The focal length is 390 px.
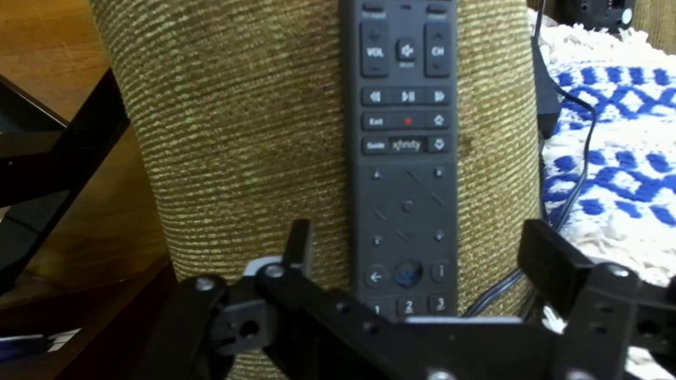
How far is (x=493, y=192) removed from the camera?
0.623 feet

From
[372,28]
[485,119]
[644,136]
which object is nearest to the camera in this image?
[372,28]

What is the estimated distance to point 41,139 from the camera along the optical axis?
0.676 m

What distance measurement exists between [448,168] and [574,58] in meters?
0.310

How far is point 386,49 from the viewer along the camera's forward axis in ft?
0.489

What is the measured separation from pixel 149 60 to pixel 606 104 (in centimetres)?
36.7

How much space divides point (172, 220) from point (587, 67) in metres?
0.385

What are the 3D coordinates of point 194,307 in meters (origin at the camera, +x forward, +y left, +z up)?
(0.097, 0.037, -0.029)

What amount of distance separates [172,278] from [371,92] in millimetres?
767

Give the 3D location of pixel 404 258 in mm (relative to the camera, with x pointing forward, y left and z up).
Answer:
(156, -25, -27)

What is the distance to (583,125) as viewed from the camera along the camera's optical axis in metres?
0.330

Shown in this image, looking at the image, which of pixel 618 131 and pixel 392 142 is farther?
pixel 618 131

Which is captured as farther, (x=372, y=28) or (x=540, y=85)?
(x=540, y=85)

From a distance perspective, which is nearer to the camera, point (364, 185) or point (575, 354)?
point (575, 354)

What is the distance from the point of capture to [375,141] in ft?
0.492

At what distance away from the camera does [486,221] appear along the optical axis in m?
0.190

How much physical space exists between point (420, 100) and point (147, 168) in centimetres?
15.1

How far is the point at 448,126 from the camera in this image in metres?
0.155

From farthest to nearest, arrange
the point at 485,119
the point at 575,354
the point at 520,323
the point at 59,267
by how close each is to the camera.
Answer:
1. the point at 59,267
2. the point at 485,119
3. the point at 520,323
4. the point at 575,354

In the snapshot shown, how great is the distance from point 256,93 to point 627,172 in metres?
0.258

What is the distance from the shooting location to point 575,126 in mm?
331

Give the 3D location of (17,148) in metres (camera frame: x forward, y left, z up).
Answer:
(0.605, 0.504, 0.068)

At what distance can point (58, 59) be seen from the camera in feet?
2.583
